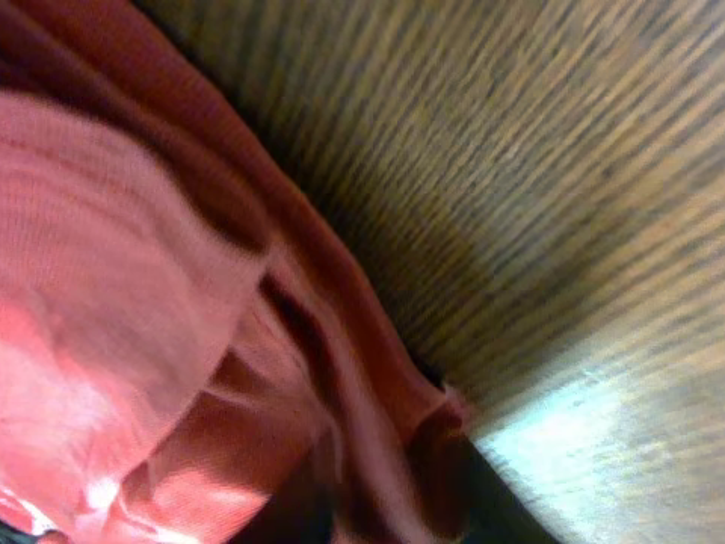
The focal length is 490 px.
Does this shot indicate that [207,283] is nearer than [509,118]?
No

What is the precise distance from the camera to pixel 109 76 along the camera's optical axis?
68mm

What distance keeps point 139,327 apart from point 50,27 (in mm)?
58

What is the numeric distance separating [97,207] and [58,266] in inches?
1.09

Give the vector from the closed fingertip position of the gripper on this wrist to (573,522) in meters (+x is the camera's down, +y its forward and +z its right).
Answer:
(0.019, 0.007, 0.039)

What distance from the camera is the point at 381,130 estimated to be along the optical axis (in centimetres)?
5.8

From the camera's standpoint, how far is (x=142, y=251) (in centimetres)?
8.7

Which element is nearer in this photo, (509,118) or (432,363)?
(509,118)

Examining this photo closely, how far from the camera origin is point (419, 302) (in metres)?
0.075

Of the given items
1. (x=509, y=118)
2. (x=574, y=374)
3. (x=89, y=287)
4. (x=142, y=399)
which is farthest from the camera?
(x=142, y=399)

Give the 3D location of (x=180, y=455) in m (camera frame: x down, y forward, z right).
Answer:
(0.047, 0.127, -0.046)

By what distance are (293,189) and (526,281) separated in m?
0.034

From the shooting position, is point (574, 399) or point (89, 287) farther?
point (89, 287)

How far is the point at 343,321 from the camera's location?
0.076 metres

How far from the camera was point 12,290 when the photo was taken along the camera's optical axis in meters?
0.118

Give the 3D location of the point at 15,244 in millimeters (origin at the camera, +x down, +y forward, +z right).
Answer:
(-6, 104, -71)

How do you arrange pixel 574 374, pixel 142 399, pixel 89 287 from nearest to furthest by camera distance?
1. pixel 574 374
2. pixel 89 287
3. pixel 142 399

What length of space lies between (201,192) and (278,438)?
0.058 metres

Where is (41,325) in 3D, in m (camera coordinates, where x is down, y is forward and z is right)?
(0.013, 0.124, -0.078)

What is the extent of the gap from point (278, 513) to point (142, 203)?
0.163 feet

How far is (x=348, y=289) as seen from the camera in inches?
2.93

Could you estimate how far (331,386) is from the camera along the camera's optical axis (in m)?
0.084

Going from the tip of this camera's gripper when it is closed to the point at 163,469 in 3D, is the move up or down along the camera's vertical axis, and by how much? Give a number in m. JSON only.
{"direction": "down", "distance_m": 0.019}

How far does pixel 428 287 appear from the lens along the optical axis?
0.072 metres

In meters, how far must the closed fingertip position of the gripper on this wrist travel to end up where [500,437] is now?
0.021

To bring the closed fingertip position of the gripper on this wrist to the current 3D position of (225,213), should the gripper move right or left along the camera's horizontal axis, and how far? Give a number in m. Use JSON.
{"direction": "left", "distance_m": 0.026}
